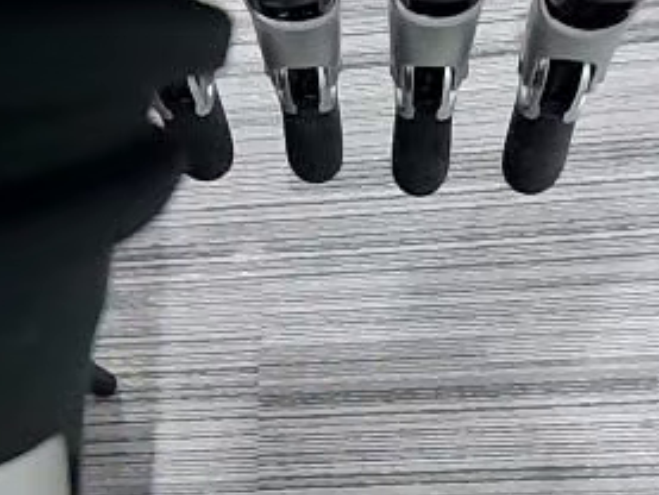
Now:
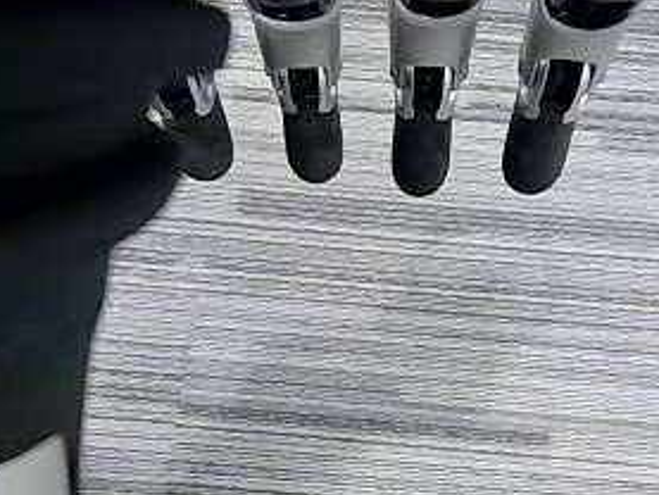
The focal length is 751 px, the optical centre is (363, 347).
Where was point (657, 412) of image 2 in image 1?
out of view
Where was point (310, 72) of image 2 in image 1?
on the gripper
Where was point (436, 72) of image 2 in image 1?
on the gripper
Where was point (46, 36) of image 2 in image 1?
on the gripper
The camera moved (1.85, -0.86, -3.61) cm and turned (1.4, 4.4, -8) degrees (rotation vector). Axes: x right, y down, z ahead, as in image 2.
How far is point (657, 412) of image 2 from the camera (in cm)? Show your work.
Same point in image 1: out of view, so can't triangulate
Depth by eye: about 64.2 cm
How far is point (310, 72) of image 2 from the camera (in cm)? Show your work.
Same point in image 1: it moves with the camera, so can't triangulate
Depth by eye: about 16.7 cm
